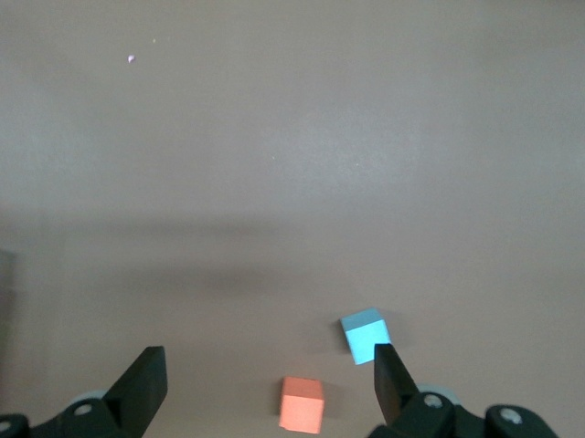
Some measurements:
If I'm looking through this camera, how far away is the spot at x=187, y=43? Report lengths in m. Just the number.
0.552
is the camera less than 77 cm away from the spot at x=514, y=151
yes
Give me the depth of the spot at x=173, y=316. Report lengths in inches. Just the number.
23.5
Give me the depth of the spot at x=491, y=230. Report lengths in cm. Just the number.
59.5
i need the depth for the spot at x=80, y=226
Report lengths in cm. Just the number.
57.7
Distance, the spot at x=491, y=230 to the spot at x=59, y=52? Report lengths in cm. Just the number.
75.5
